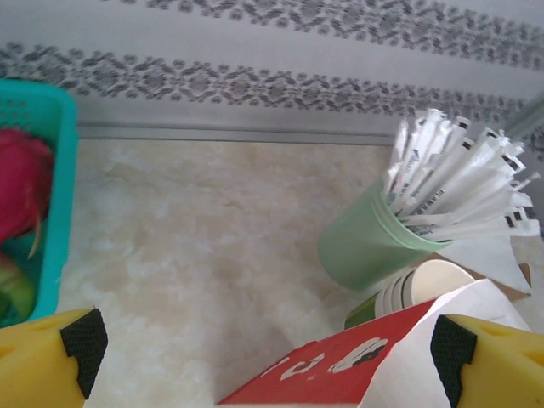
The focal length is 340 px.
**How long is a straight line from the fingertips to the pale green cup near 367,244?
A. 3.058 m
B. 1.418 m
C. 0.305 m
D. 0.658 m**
C

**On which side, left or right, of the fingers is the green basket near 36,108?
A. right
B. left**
B

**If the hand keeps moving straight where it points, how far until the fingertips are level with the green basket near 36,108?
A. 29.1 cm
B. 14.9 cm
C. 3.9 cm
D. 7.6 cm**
A

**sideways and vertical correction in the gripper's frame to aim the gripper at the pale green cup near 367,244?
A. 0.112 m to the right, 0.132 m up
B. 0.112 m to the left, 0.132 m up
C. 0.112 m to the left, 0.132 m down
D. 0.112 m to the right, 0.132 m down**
D

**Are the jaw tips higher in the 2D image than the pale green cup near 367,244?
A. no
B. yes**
A

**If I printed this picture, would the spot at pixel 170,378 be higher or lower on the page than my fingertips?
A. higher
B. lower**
B

